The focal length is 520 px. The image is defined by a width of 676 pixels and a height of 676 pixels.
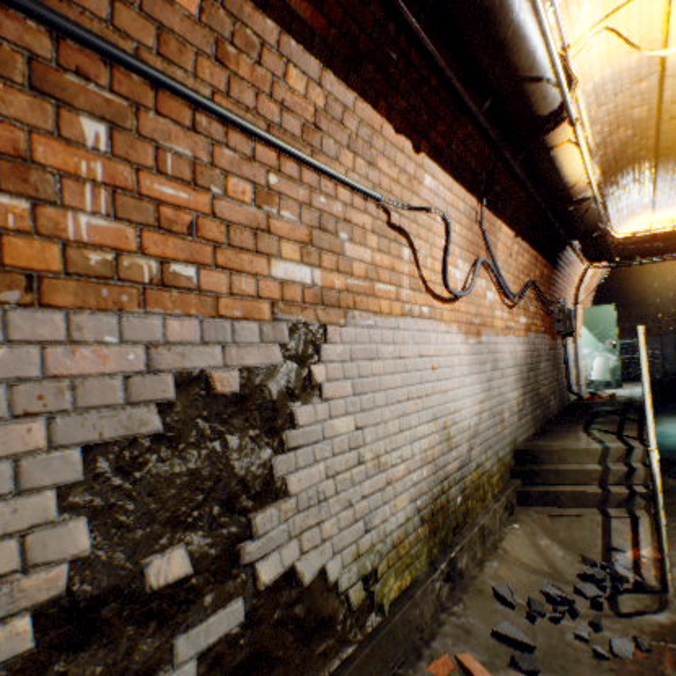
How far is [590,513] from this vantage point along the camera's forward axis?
4.59 meters

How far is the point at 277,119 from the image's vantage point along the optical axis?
2.32 m

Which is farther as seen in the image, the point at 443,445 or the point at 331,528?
the point at 443,445

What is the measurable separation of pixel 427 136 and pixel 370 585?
2.84 meters

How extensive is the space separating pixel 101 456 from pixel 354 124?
208cm

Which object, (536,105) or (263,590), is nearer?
(263,590)

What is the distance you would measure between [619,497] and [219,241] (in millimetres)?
4484

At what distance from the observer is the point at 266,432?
215 centimetres

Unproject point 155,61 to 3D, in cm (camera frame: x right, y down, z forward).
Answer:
(-57, -88, 180)

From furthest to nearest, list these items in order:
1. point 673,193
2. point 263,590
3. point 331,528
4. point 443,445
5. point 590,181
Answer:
point 673,193 > point 590,181 > point 443,445 > point 331,528 > point 263,590

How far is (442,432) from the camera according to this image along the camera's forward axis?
3.83m

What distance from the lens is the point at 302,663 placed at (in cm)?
216

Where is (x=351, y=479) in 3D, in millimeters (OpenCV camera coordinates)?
(80, 737, 2664)

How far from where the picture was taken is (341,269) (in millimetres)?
2764

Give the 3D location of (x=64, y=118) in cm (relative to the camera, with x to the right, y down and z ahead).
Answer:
(-73, -59, 155)

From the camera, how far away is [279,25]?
224cm

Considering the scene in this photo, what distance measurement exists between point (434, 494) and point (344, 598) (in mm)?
1281

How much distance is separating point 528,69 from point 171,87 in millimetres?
1994

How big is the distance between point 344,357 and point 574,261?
8.72 metres

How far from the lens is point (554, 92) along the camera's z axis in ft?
10.5

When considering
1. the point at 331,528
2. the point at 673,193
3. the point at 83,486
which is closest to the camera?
the point at 83,486

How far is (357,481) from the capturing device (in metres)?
2.72

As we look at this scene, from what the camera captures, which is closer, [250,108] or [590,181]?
[250,108]
